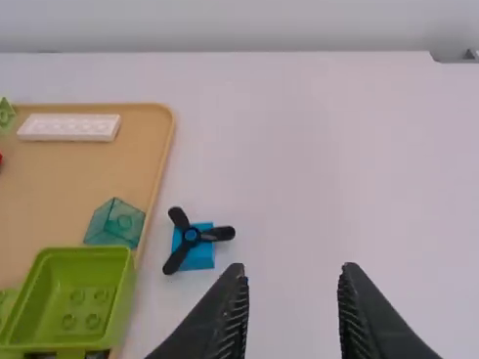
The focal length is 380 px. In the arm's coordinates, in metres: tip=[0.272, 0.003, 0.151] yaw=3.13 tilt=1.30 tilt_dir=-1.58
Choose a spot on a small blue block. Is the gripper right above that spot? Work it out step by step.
Small blue block: at (201, 257)
Going straight down, the gripper lands: below the picture
Gap right in the picture: about -0.068 m
Gap up in the picture: about 0.113 m
Picture right, in the arm's axes = (cos(yaw), sin(yaw)) = (cos(3.13), sin(3.13)) = (-1.000, 0.012)
Picture up, in the arm's axes = (-sin(yaw), cos(yaw)) = (-0.012, -1.000)
Move = gap right * picture right + gap up * picture up = -0.068 * (-1.000, 0.012) + 0.113 * (-0.012, -1.000) = (0.067, -0.114) m
New position = tip + move = (0.272, 0.003) + (0.067, -0.114) = (0.339, -0.111) m
Length of the move = sqrt(0.067^2 + (-0.114)^2) = 0.132 m
Lined up (within 0.02 m)? 0.132 >= 0.02, so no
